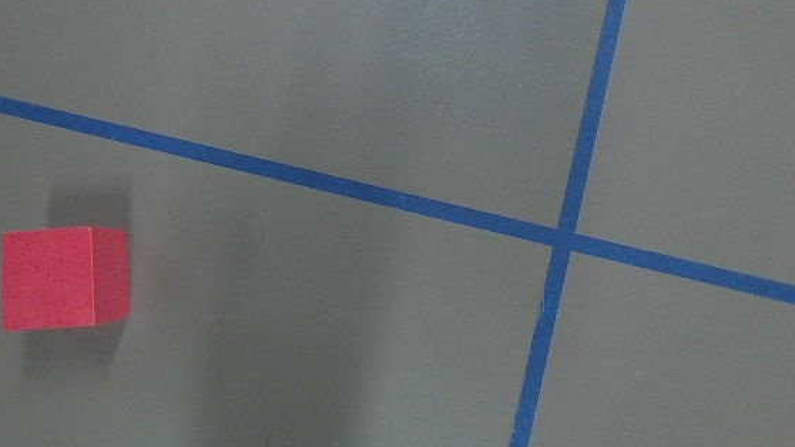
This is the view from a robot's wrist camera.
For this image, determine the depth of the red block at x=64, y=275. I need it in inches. Approximately 13.2 in
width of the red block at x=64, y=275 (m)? Approximately 0.064 m
